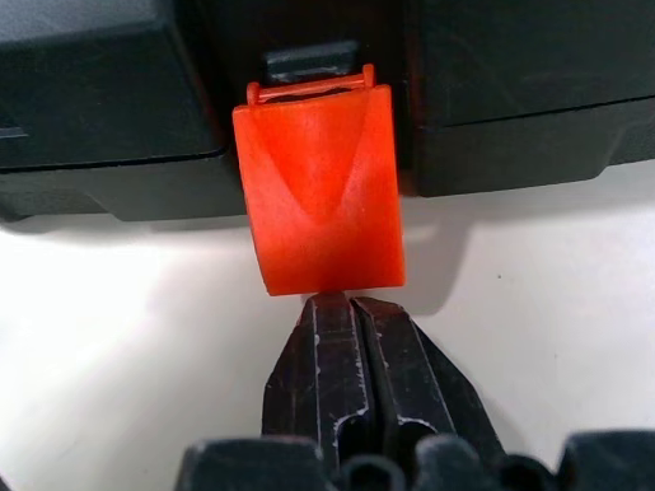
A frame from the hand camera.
Looking at the orange latch near (x=313, y=140), how wide is it, in mm? About 27 mm
Roughly how long would you say the orange latch near (x=313, y=140) is, in mm? About 38 mm
